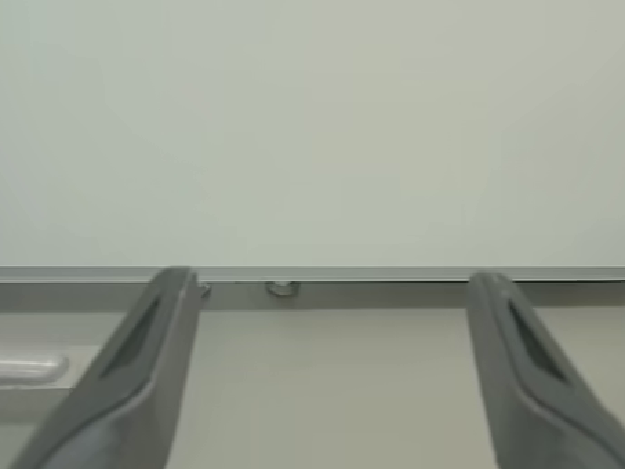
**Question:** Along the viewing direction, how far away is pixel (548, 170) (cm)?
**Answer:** 65.7 cm or so.

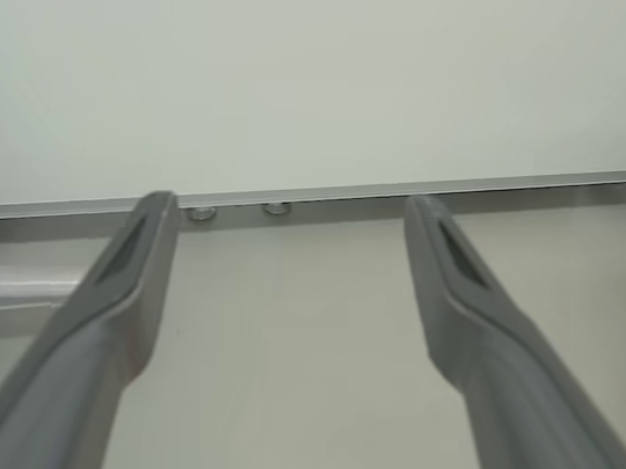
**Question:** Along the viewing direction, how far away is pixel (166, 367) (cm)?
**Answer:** 58.7 cm or so.

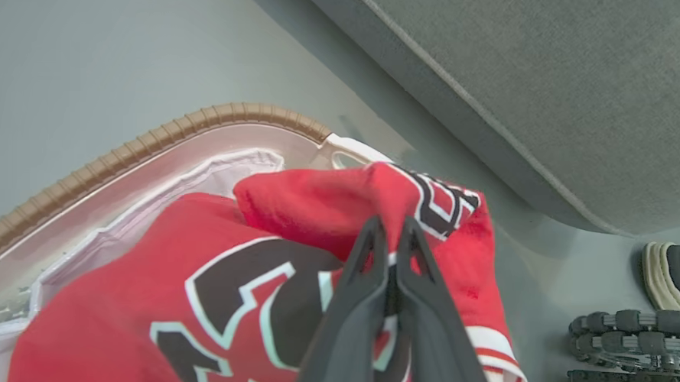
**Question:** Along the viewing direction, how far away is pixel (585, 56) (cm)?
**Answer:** 25.1 cm or so.

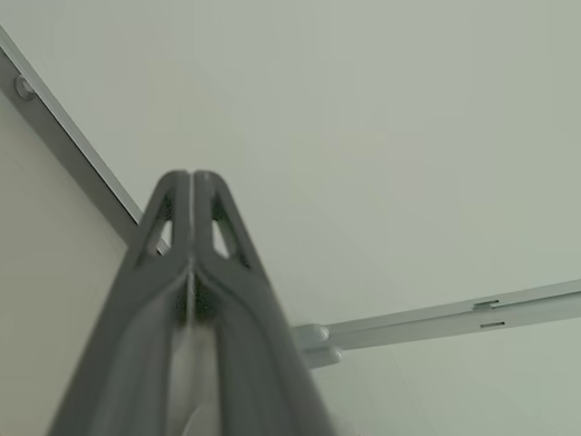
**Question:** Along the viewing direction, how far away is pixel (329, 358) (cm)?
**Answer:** 99.6 cm or so.

